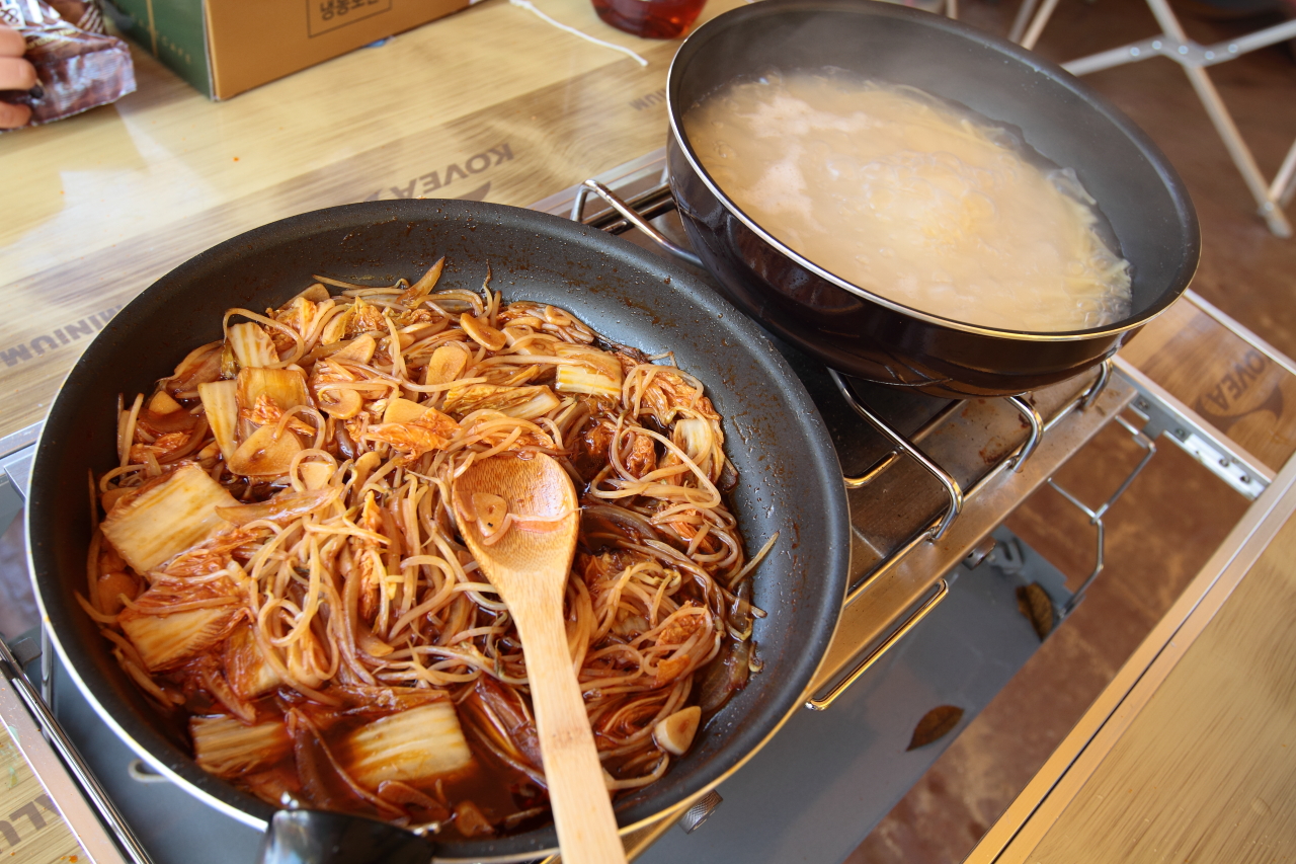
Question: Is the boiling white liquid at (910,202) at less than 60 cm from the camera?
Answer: yes

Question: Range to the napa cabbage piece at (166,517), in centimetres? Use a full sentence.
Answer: From the lens, the napa cabbage piece at (166,517) is about 30.8 cm away.

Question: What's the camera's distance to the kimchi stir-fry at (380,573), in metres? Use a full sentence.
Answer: The distance from the camera to the kimchi stir-fry at (380,573) is 0.317 m.

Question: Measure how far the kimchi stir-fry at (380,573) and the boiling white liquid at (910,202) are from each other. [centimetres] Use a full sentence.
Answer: The actual distance between the kimchi stir-fry at (380,573) and the boiling white liquid at (910,202) is close to 26.1 cm.

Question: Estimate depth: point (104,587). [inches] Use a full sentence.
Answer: The distance between the lens and point (104,587) is 11.6 in.

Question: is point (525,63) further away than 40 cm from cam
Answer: yes

